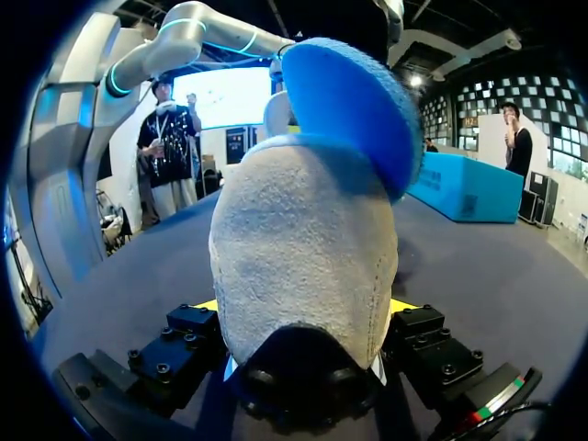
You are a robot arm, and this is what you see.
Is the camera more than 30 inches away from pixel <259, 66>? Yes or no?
Yes.
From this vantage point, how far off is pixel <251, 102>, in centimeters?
155.8 centimeters or so.
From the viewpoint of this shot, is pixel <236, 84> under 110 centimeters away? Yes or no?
No.
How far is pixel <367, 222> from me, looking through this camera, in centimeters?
Around 6.2 centimeters.
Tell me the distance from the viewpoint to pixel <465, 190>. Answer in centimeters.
Around 30.0 centimeters.
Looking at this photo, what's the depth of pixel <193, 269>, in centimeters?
19.3 centimeters or so.
